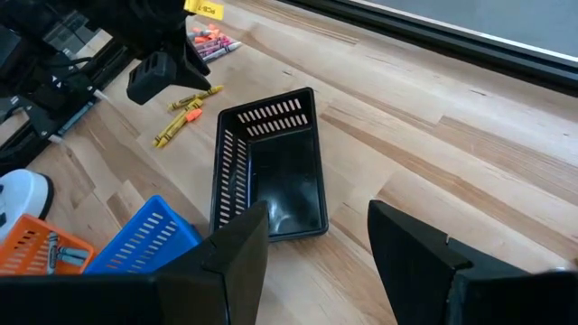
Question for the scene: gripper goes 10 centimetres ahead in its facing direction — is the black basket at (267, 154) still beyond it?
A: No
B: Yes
B
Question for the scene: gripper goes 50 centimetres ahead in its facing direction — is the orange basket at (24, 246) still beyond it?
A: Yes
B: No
B
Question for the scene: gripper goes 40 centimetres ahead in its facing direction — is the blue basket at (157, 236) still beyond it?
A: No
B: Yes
A
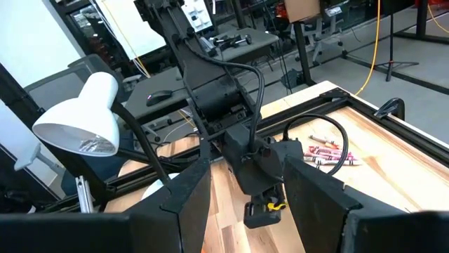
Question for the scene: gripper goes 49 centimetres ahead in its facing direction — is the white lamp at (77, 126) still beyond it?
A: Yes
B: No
B
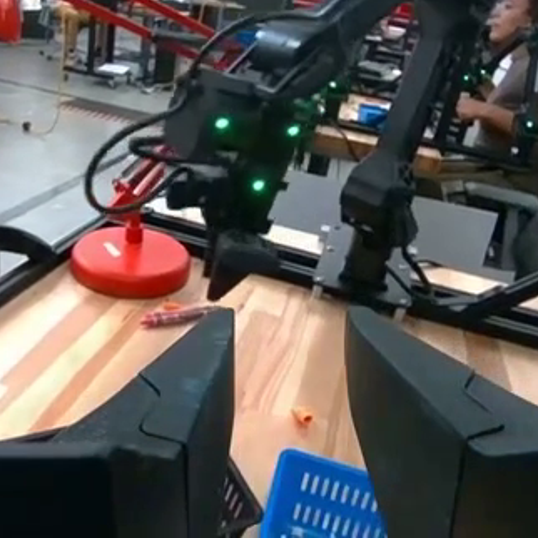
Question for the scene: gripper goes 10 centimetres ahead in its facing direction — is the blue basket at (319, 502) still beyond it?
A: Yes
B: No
A
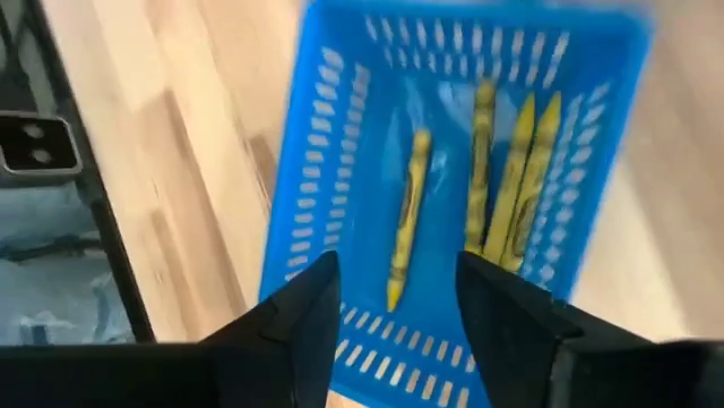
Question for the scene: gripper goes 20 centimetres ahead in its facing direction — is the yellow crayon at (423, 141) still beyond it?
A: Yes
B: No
B
